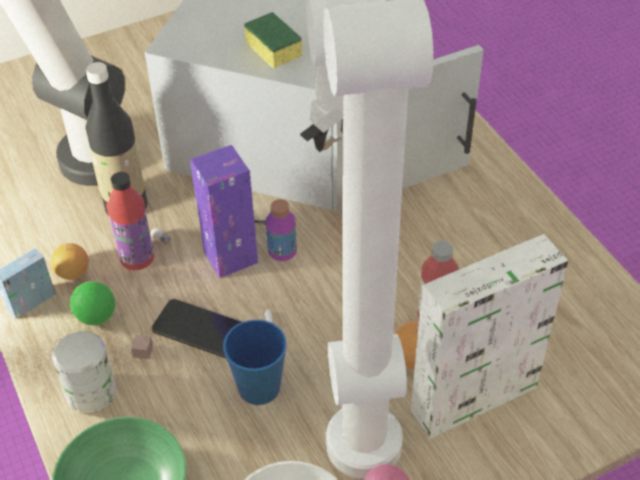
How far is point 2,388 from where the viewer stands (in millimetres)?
2563

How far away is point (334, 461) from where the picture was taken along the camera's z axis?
1.46 m

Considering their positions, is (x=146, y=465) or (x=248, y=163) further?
(x=248, y=163)

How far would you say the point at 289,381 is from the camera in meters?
1.57

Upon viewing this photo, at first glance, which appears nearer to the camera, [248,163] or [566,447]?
[566,447]

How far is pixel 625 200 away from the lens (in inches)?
116.77

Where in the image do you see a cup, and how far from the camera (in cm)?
[256,353], 155.4 cm

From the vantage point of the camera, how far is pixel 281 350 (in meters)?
1.51

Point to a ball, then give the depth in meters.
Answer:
(92, 303), 1.596 meters

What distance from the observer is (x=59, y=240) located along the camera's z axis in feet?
5.80

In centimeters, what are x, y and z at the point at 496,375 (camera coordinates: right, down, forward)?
(24.8, 19.1, 146.2)

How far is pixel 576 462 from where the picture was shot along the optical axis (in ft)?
4.82

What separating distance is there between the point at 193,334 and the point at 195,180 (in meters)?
0.24

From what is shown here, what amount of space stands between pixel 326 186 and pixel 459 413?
1.571ft

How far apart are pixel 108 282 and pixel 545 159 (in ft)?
5.71

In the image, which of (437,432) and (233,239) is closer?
(437,432)

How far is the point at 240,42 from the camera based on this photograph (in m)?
1.70

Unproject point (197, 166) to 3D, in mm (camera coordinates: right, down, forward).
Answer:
(-186, -111, 1575)

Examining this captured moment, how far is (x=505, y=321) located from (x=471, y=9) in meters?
2.41
